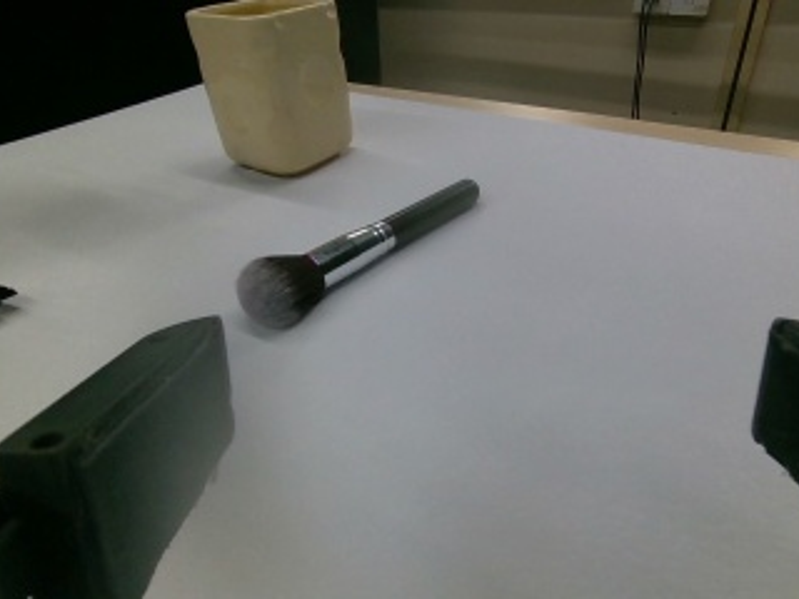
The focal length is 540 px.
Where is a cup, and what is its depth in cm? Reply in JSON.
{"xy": [263, 41], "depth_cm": 34.0}
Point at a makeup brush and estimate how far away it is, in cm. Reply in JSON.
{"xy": [285, 283], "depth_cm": 24.7}
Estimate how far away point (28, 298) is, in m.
0.287
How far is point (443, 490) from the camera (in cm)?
17.9
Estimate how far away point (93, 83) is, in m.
0.755
